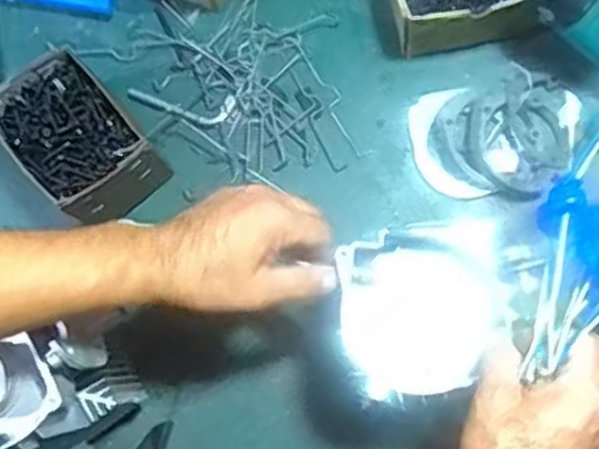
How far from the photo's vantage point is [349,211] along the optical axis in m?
0.74

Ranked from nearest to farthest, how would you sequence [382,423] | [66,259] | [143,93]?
[66,259]
[382,423]
[143,93]

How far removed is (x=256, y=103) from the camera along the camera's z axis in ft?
2.49

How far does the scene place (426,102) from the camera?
757 mm

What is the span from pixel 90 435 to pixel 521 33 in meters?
0.56

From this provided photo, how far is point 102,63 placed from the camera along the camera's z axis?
0.80m

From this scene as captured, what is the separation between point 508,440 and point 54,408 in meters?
0.30

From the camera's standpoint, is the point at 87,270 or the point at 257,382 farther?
the point at 257,382

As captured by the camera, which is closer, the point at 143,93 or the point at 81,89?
the point at 81,89

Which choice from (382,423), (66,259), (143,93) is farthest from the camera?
(143,93)

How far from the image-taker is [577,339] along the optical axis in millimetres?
448

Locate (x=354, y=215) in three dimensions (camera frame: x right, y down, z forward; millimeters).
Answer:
(55, -10, 742)

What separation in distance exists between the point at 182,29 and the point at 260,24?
85 millimetres

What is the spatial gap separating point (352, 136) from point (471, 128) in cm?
12.1

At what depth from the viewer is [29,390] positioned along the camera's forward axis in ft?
1.86

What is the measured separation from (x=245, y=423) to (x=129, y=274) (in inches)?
11.63

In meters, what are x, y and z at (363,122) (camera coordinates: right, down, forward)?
(0.066, -0.105, 0.756)

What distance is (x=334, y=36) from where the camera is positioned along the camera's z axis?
0.77 m

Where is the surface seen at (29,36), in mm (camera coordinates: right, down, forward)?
(-286, -201, 806)

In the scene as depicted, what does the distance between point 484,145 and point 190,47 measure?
0.32m

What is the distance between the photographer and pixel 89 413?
1.967 ft

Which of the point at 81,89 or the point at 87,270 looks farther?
the point at 81,89

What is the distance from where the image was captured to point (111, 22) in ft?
2.61
